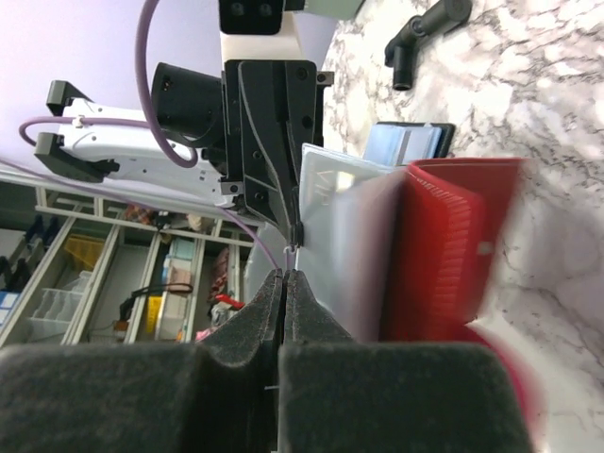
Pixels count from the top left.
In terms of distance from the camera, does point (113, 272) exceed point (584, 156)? yes
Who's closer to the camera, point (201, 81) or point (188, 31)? point (201, 81)
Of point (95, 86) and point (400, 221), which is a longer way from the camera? point (95, 86)
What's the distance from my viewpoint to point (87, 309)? 224.5 centimeters
